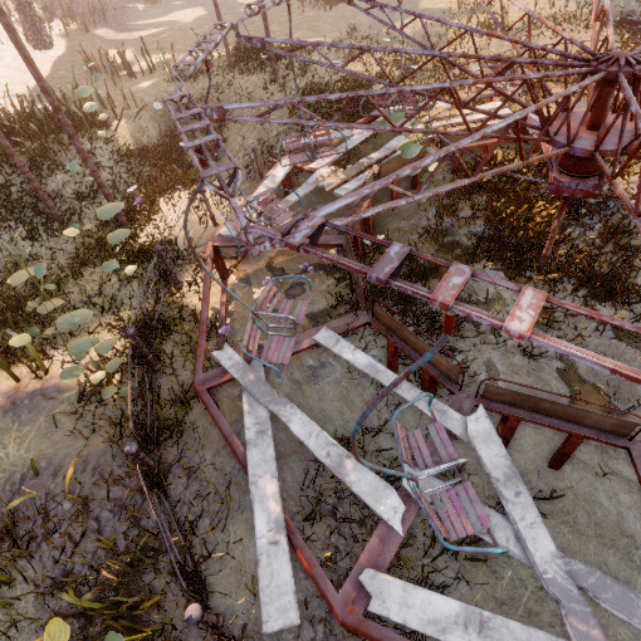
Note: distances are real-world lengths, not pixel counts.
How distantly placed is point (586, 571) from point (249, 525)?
3.56 metres

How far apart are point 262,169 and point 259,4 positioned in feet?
18.7

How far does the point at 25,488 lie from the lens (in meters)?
5.96

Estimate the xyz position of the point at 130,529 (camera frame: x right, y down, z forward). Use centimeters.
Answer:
(-245, 265, 539)

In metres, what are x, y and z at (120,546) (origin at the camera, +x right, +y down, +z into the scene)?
(-2.53, 2.81, 5.31)

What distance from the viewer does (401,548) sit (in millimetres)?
4917

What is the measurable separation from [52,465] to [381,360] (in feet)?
17.1

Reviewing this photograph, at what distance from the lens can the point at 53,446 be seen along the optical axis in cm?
643

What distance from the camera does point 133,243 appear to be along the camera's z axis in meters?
8.92

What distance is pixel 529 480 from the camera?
5522 millimetres

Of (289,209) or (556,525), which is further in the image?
(289,209)

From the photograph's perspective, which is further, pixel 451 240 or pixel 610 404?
pixel 451 240

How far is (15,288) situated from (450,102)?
31.6 feet

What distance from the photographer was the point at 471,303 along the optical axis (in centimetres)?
696

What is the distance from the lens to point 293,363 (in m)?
6.62

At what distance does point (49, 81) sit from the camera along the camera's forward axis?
1551 centimetres

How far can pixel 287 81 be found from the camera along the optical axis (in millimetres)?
12723

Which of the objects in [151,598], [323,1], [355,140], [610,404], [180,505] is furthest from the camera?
[323,1]

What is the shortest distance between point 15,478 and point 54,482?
1.97 feet

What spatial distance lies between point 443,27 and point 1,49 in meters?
19.5

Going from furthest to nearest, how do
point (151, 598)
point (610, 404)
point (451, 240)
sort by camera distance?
1. point (451, 240)
2. point (610, 404)
3. point (151, 598)

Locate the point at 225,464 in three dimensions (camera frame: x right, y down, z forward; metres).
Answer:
(-1.32, 1.96, 5.75)

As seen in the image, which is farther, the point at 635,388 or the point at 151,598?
the point at 635,388
